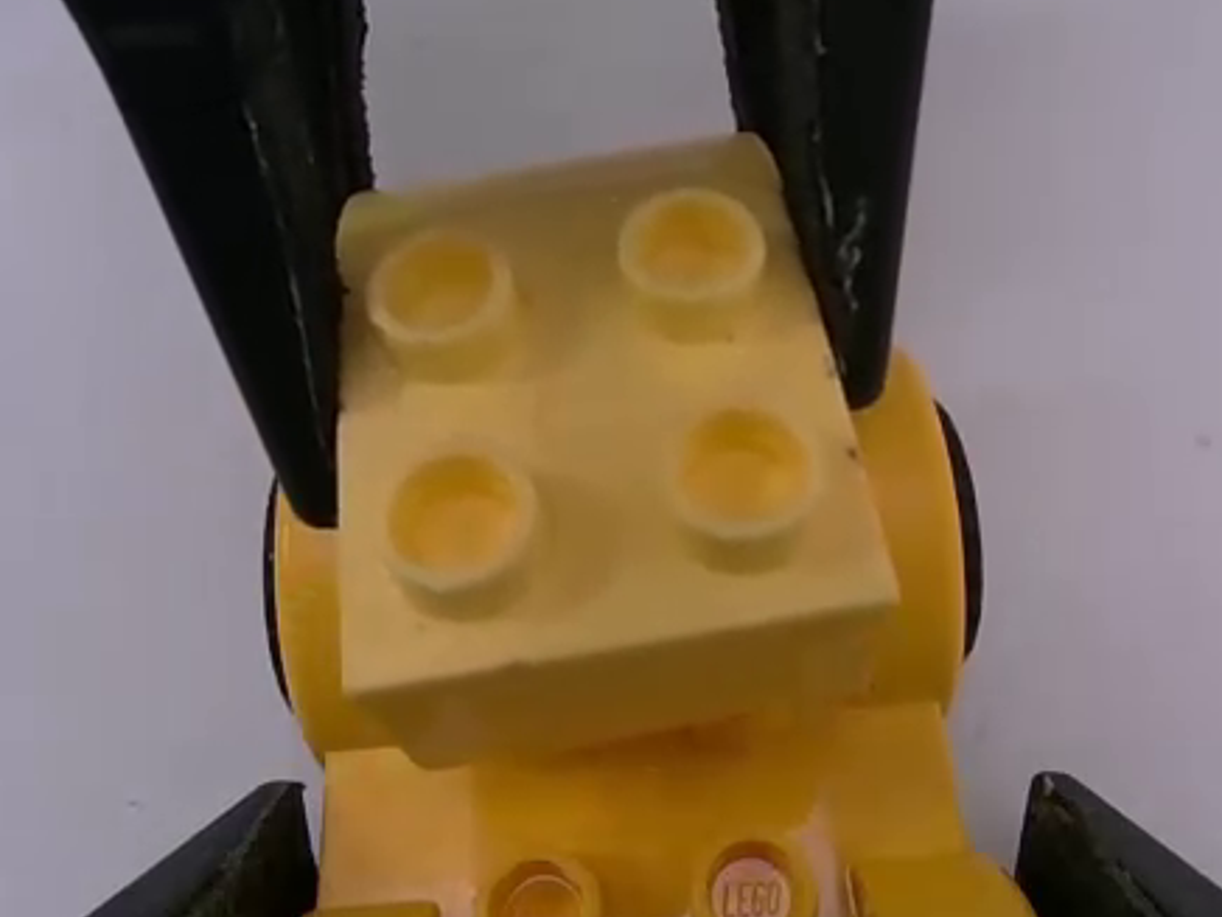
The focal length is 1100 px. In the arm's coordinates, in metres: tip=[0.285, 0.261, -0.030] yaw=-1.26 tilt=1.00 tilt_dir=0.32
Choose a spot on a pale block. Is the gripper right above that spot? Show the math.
Pale block: pixel (606, 430)
Spot straight below the gripper: (672, 842)
Gap right in the image: about -0.004 m
Gap up in the image: about 0.019 m
Image right, in the arm's axes = (cos(yaw), sin(yaw)) = (cos(-1.26), sin(-1.26)) = (0.306, -0.952)
Image up, in the arm's axes = (-sin(yaw), cos(yaw)) = (0.952, 0.306)
Move = gap right * image right + gap up * image up = -0.004 * (0.306, -0.952) + 0.019 * (0.952, 0.306) = (0.017, 0.010) m
Goal = tip + move = (0.285, 0.261) + (0.017, 0.010) = (0.302, 0.271) m
Length of the move = sqrt(0.017^2 + 0.010^2) = 0.01972 m
Lined up (within 0.02 m)? 0.01972 < 0.02, so yes
